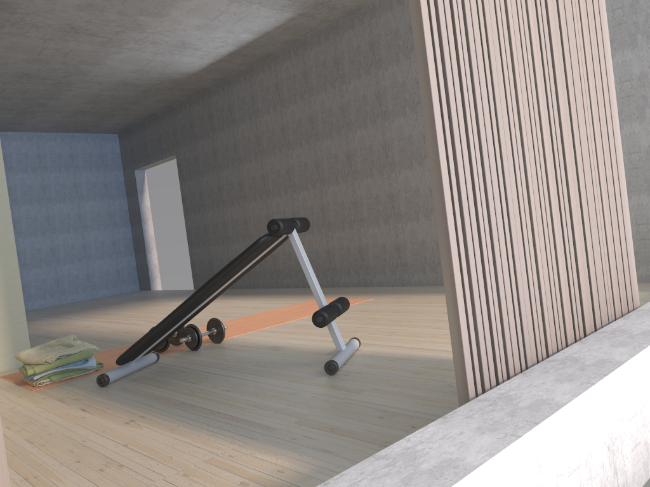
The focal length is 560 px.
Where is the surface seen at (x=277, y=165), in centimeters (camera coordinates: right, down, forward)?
(-58, -93, 676)

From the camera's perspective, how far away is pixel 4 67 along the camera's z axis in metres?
5.88

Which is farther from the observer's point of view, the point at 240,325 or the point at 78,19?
the point at 78,19

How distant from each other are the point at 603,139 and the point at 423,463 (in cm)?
142

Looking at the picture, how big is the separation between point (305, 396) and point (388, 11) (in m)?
4.16

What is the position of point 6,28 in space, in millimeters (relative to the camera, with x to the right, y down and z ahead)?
(-2792, -1885, 4937)

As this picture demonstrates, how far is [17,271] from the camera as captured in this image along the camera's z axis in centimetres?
386

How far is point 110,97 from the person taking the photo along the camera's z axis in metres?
7.49

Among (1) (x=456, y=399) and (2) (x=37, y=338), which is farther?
(2) (x=37, y=338)

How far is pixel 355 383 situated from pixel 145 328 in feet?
10.2

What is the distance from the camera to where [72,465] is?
1.87 m

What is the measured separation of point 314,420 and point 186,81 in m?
6.13

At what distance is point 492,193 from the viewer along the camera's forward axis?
1.40 m

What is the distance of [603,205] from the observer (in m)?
1.85

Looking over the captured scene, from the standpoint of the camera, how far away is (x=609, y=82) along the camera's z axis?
77.4 inches

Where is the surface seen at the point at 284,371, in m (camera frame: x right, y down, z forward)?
(-0.20, 0.63, 2.77)

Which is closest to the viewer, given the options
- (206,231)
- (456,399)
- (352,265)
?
(456,399)

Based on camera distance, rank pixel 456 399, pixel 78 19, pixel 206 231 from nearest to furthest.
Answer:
pixel 456 399, pixel 78 19, pixel 206 231

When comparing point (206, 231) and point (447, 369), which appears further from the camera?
point (206, 231)

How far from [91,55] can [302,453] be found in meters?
5.43

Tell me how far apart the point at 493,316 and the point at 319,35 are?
5.24m

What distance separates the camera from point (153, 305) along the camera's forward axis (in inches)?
272

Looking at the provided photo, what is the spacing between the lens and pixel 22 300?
3.87 meters
